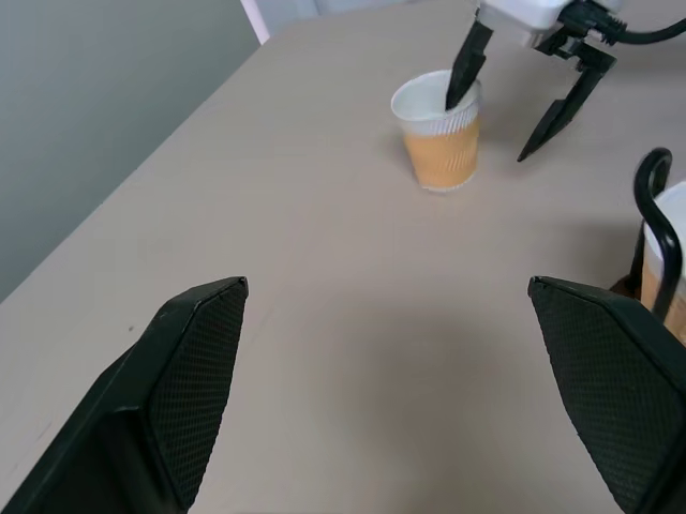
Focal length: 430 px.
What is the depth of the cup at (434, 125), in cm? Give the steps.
Actual size ~ 10.4 cm
Opposite edges: (431, 189), (437, 71)
Size in the image = sqrt((437 - 431)**2 + (189 - 71)**2) = 118 px
Distance = focal length * actual size / size in the image = 430 * 10.4 / 118 = 37.9 cm
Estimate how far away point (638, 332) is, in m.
0.068
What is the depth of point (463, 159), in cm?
36.8
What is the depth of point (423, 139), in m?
0.351
